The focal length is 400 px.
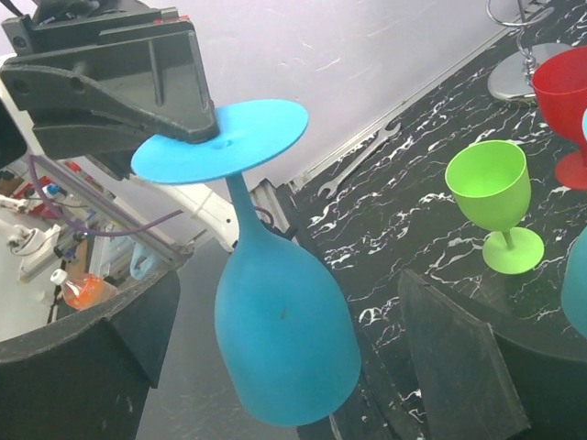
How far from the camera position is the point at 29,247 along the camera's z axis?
130.9cm

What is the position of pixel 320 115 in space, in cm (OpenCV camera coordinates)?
(6.3, -24.2, 91.9)

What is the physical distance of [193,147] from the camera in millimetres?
168

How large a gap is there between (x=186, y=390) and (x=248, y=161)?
674 mm

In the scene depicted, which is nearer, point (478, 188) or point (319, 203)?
point (478, 188)

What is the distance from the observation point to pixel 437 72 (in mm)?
886

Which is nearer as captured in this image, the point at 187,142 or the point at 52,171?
the point at 187,142

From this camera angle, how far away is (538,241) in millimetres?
520

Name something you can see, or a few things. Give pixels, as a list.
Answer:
- blue wine glass (284,340)
- green glass (496,197)

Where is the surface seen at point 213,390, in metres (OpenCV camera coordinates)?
(-0.136, 0.291, 0.670)

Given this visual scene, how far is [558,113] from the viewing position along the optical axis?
1.513 feet

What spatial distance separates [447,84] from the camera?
32.40 inches

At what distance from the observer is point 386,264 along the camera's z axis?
2.084 ft

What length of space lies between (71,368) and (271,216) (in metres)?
0.804

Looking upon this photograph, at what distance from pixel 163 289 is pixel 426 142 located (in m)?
0.711

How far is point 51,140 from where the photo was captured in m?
0.223

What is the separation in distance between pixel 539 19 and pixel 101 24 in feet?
2.804

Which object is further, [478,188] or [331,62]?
[331,62]
